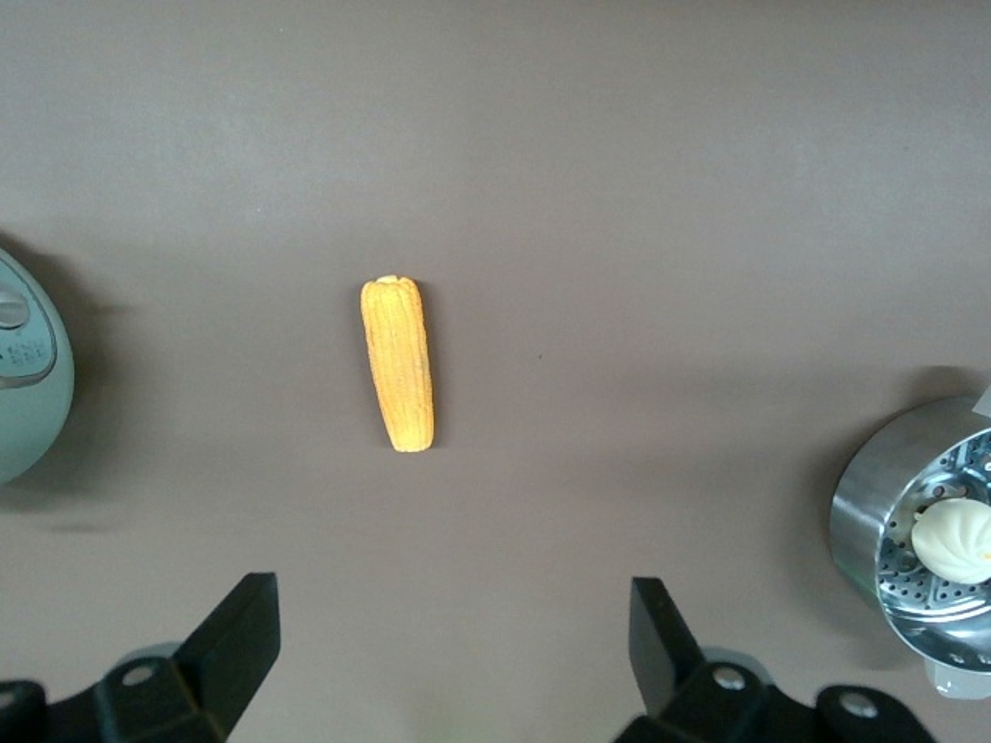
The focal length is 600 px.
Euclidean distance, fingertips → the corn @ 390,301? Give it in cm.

35.7 cm

